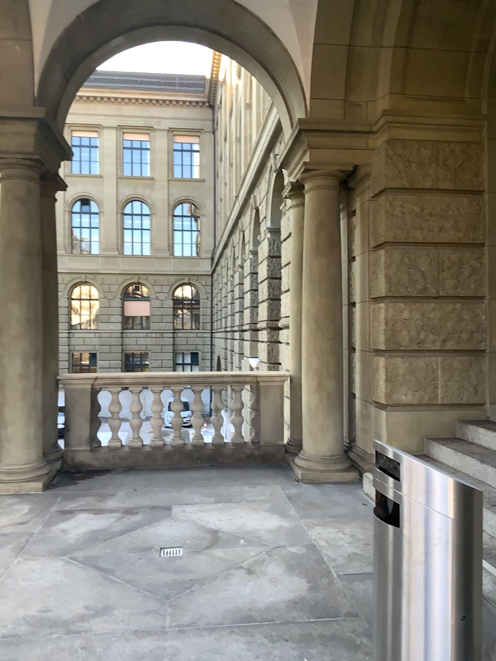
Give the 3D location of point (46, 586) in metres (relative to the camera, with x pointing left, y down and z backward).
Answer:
(1.13, 1.49, -3.10)

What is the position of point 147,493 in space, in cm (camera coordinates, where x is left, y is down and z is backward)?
(89, 153, -492)

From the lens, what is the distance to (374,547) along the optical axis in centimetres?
361

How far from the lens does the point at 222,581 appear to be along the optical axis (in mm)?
3170

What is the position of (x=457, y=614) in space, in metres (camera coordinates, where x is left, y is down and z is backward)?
(-0.70, 0.97, -1.83)

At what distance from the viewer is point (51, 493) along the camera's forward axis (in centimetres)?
490

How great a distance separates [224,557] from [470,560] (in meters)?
2.02

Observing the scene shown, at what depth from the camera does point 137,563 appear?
341cm

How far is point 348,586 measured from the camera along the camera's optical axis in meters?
3.10

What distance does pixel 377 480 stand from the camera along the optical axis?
414 centimetres

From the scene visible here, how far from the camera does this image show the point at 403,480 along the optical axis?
1831 mm

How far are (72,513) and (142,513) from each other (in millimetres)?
550

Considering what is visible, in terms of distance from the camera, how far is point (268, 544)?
12.1 ft

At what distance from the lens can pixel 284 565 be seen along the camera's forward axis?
3.37 m
